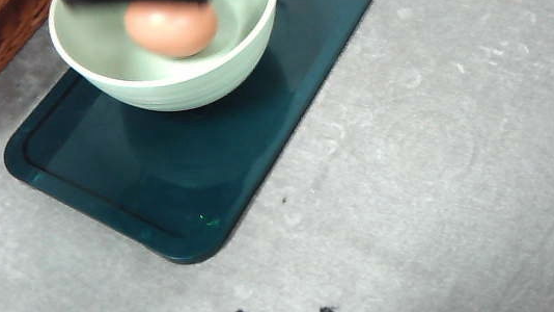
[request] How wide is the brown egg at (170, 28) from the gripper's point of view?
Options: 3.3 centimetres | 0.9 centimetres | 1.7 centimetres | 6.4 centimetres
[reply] 3.3 centimetres
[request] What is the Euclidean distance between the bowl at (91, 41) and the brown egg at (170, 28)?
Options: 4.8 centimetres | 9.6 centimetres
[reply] 4.8 centimetres
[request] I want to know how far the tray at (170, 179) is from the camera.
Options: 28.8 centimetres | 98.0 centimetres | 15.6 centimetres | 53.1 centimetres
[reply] 28.8 centimetres
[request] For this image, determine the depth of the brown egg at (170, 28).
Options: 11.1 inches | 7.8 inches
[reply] 11.1 inches
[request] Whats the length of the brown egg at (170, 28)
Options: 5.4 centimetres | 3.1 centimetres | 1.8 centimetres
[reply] 5.4 centimetres
